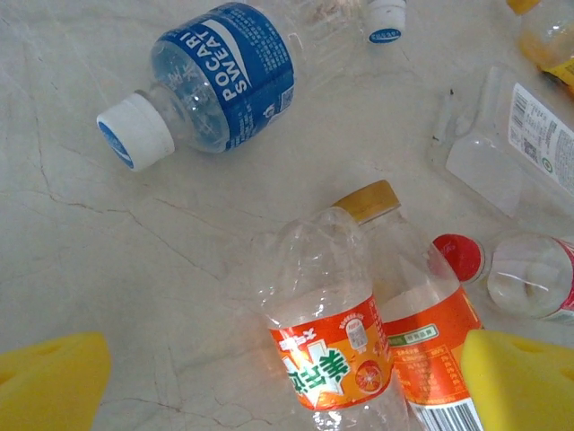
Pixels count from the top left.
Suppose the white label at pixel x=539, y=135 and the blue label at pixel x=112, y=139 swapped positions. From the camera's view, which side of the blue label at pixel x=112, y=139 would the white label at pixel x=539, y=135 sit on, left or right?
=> Left
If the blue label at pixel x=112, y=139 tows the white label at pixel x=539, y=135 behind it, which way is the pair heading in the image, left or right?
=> Left
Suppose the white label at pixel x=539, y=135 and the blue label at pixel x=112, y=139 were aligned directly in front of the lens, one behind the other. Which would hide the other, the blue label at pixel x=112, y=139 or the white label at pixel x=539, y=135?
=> The blue label
